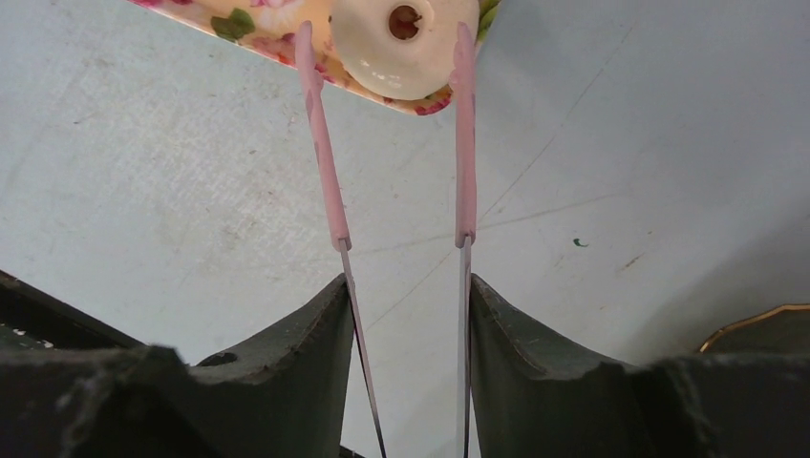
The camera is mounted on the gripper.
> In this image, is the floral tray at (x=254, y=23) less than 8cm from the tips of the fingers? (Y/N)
N
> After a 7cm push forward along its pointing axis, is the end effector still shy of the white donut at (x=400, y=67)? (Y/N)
Y
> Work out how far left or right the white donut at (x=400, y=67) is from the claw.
left 0.3cm
